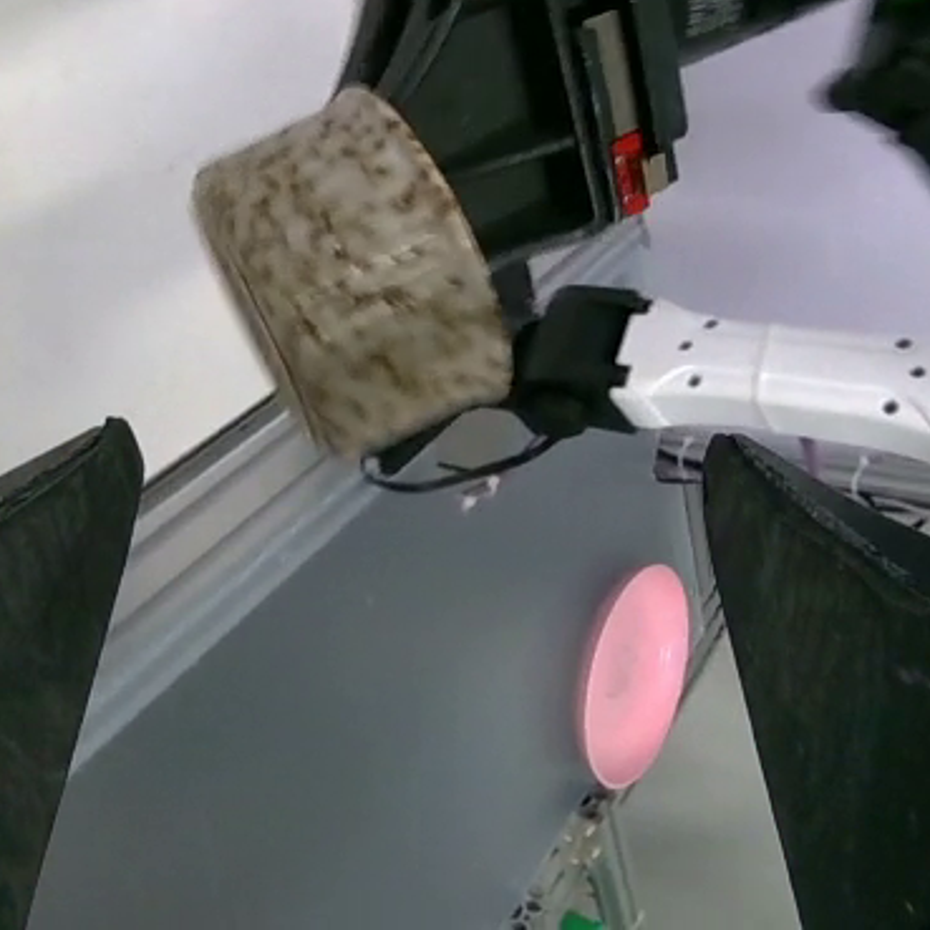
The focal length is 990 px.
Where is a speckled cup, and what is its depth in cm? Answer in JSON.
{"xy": [346, 250], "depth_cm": 18.3}
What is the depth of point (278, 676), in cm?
56.9
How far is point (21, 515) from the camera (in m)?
0.110
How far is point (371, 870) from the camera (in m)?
0.648
